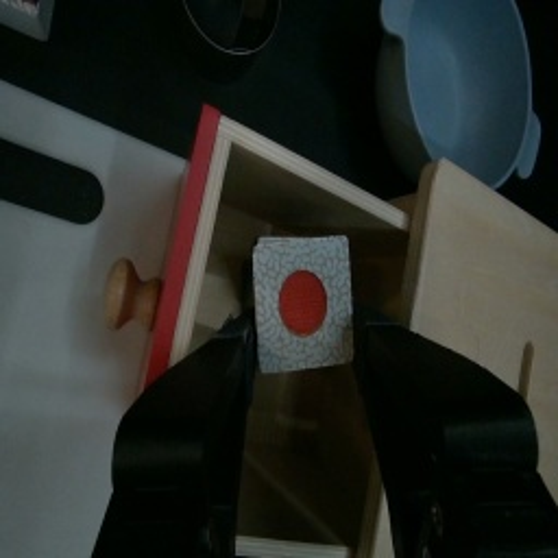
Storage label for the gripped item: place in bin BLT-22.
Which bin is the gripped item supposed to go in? Bin BLT-22
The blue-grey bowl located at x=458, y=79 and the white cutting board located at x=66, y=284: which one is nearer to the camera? Should be the white cutting board.
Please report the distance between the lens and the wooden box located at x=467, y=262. The depth is 14.2 centimetres.
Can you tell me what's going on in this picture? A black gripper holds a small patterned rectangular object over an open wooden drawer with a red front, with a blue bowl and a white board nearby.
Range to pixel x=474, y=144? Estimated at 27.8 centimetres.
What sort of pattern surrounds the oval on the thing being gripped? A pale, crackled, web-like pattern
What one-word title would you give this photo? Drawer
